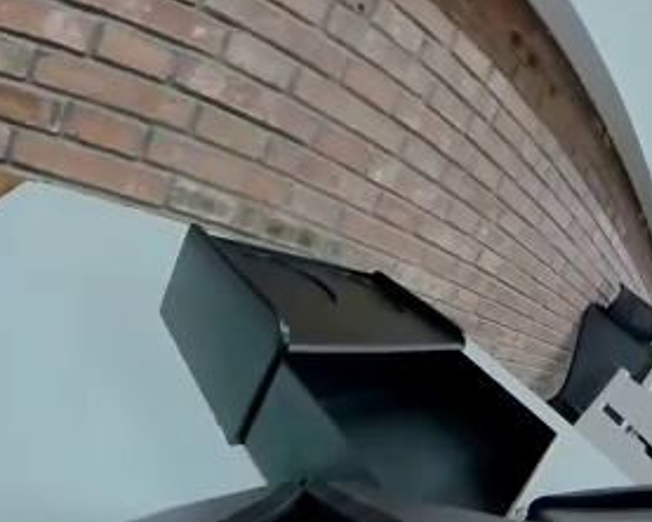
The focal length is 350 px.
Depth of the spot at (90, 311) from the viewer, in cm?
About 23 centimetres.
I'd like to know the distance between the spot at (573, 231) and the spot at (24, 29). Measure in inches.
Close to 55 inches.
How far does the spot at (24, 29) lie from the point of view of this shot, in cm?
The spot at (24, 29) sits about 33 centimetres away.
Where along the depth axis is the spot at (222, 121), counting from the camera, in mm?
Close to 506 millimetres.
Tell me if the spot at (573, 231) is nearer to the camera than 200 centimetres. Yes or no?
Yes
